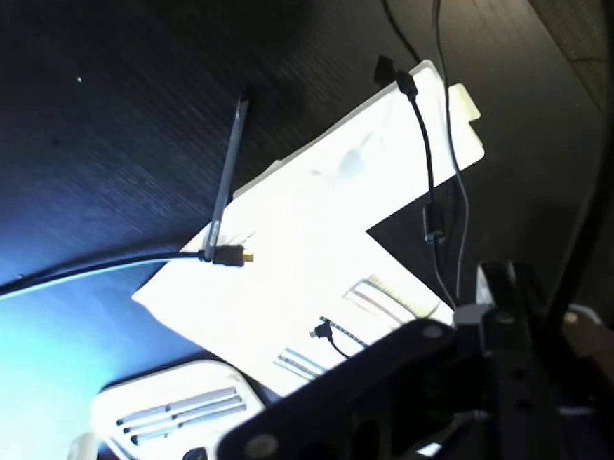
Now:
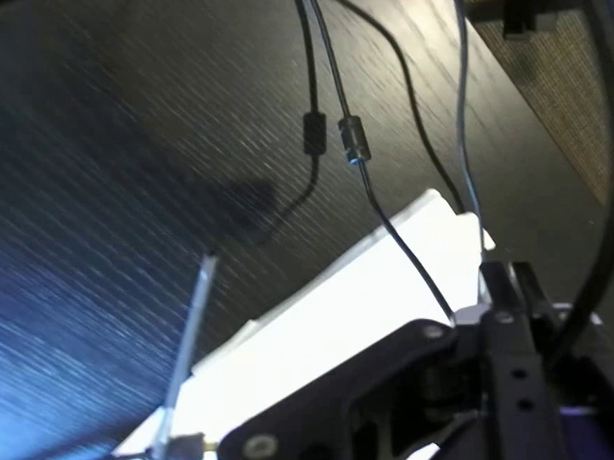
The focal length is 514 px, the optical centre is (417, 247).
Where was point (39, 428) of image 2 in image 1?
[128, 223]
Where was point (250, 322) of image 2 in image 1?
[275, 161]
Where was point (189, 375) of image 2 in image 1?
[229, 200]
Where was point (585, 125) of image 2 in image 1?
out of view
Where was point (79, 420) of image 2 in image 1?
[154, 221]
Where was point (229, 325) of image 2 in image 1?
[258, 160]
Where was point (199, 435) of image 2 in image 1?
[238, 246]
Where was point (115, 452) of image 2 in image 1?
[179, 250]
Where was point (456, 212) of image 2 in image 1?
[445, 84]
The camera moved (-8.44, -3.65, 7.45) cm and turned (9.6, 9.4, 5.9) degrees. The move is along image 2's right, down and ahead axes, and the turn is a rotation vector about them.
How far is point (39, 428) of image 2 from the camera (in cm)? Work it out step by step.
Same point in image 1: (128, 223)
Lens distortion: small
Without the rotation = (128, 223) rotated by (-9.6, -9.4, -5.9) degrees = (4, 350)
Parallax in y = 350 - 428 = -78 px
Pixels from centre = 350 - 247 = 103 px
Depth = (focal length × move down - pixels from centre × move ahead) / parallax = (514 × (-3.65) - 103 × 7.45) / (-78) = (-1876.1 - 767.35) / (-78) = -2643.45 / (-78) = 33.9 cm
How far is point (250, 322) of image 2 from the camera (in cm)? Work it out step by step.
Same point in image 1: (275, 161)
Lens distortion: small
Without the rotation = (275, 161) rotated by (-9.6, -9.4, -5.9) degrees = (177, 266)
Parallax in x = 177 - 250 = -73 px
Pixels from centre = 177 - 417 = -240 px
Depth = (focal length × move right - pixels from centre × move ahead) / parallax = (514 × (-8.44) - (-240) × 7.45) / (-73) = (-4338.16 - (-1788)) / (-73) = -2550.16 / (-73) = 34.9 cm
